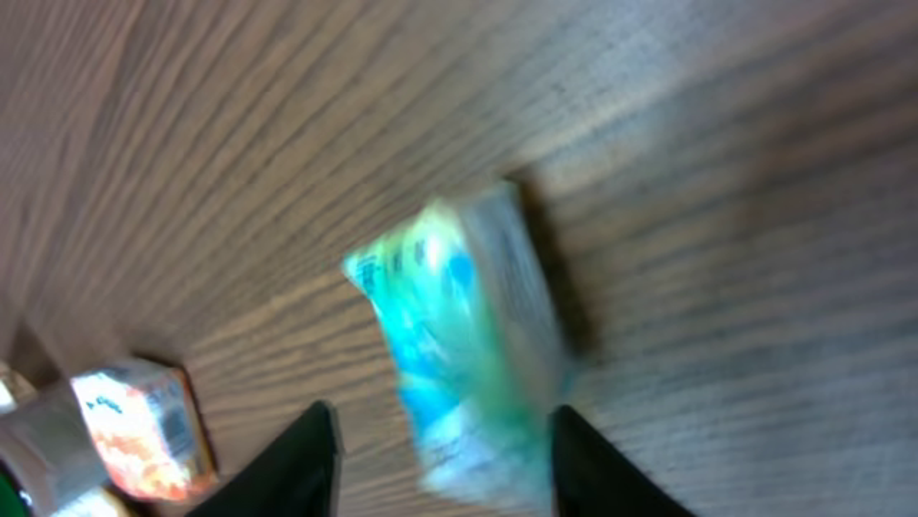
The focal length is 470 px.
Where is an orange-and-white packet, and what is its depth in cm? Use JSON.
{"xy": [132, 394], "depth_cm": 22.5}
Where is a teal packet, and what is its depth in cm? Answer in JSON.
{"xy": [448, 275], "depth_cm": 9.9}
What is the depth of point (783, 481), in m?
0.123
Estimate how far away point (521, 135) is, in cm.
12.4
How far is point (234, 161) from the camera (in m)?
0.176
